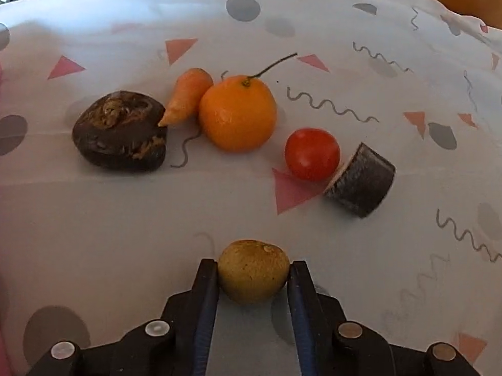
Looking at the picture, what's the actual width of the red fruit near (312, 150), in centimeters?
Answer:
2.8 centimeters or so.
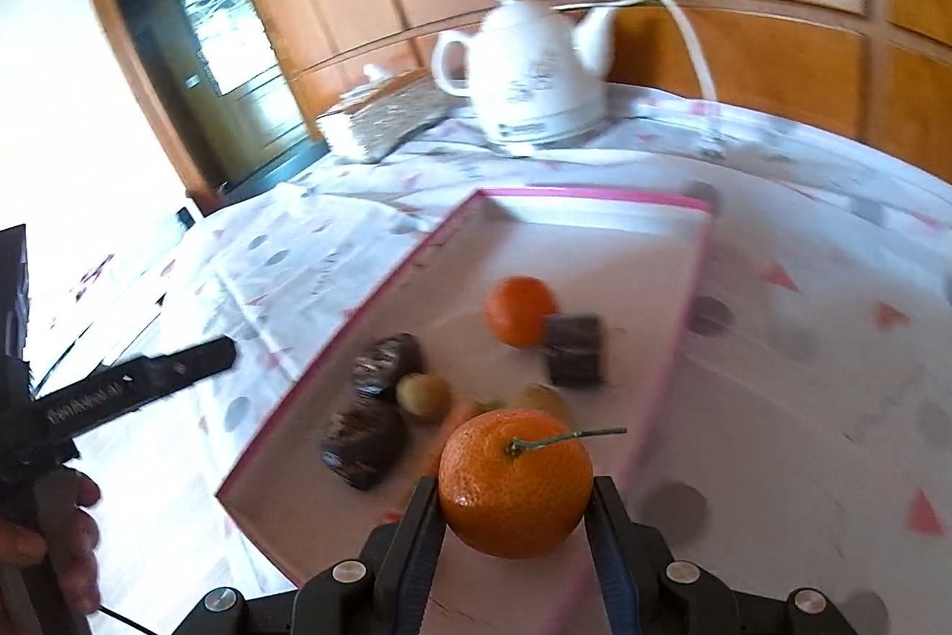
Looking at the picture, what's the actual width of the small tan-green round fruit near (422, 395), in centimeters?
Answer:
2.9 centimeters or so.
